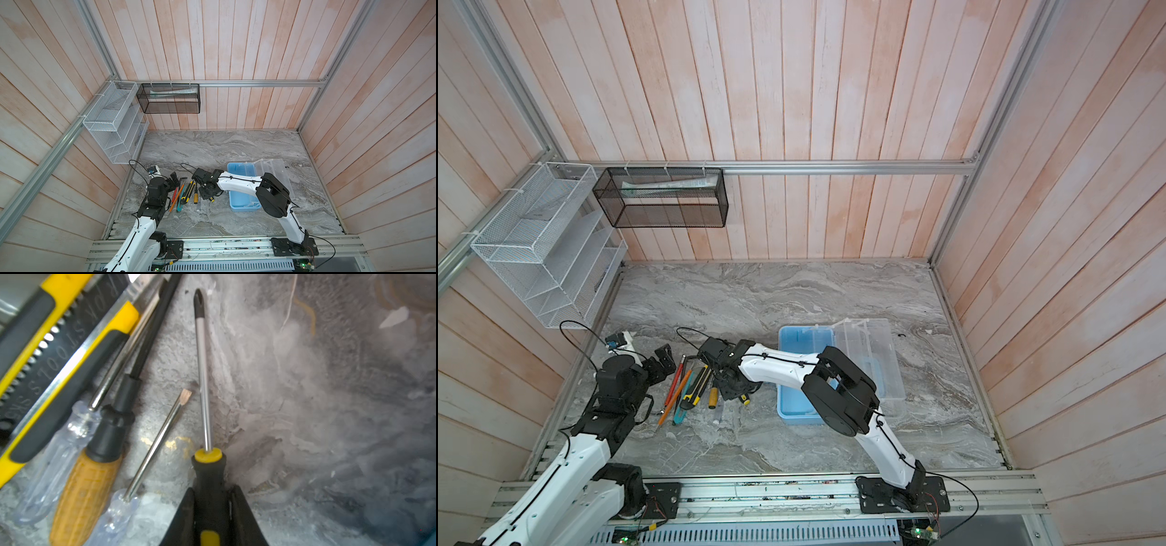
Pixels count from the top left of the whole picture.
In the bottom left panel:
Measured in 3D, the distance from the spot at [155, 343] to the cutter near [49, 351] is 4.4 centimeters.
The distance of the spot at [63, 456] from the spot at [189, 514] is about 7.3 centimeters.
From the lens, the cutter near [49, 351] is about 6.5 centimeters away.
